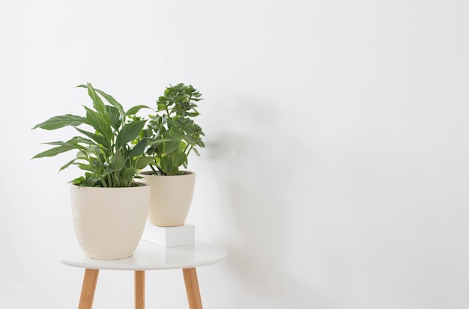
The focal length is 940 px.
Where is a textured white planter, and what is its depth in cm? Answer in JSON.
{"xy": [109, 219], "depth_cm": 217.0}
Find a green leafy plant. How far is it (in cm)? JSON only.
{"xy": [103, 141], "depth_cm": 220.9}
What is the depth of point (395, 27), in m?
2.050
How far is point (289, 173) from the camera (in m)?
2.294
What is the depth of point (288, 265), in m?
2.300
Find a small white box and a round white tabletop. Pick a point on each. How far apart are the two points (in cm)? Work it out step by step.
Small white box: at (170, 235), depth ≈ 235.8 cm
Round white tabletop: at (152, 258), depth ≈ 222.4 cm
Offset across the image ≈ 5.5 cm
Depth offset = 235.8 - 222.4 = 13.4 cm
Total distance = sqrt(offset across the image^2 + depth offset^2) = sqrt(5.5^2 + 13.4^2) = 14.5 cm
